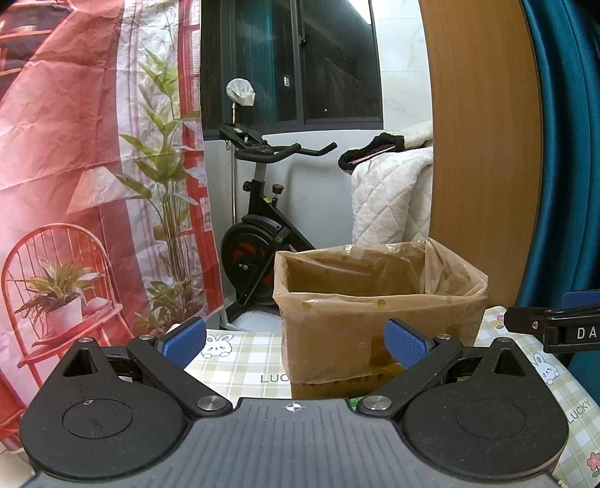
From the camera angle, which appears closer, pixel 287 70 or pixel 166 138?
pixel 166 138

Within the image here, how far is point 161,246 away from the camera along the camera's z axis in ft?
3.246

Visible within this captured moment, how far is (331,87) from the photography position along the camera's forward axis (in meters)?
1.383

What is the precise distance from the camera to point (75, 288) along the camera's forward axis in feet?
2.245

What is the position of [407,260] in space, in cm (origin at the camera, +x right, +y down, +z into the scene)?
(21.7, 1.5, 52.4)

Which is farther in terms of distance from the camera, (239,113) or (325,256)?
(239,113)

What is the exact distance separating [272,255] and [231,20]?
5.488 feet

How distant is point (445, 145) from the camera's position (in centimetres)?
61.9

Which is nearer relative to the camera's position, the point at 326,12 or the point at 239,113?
the point at 326,12

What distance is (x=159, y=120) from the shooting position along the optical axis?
86.9cm

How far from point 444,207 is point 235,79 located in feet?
5.295

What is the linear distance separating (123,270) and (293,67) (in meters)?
1.453

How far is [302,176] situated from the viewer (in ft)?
4.998

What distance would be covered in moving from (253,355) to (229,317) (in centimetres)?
100.5

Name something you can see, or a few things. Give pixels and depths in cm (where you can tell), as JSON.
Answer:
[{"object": "table", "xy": [240, 360], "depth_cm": 55.2}, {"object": "green snack packet", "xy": [351, 402]}, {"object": "printed wall hanging", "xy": [93, 149], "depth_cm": 67.3}, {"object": "exercise bike", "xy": [262, 225], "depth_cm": 136.5}, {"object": "cardboard box", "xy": [379, 330]}]

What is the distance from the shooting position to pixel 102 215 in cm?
74.8

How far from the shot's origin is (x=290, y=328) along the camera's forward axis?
1.112ft

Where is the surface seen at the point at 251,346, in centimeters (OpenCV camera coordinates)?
(-10.0, 20.6, 59.6)
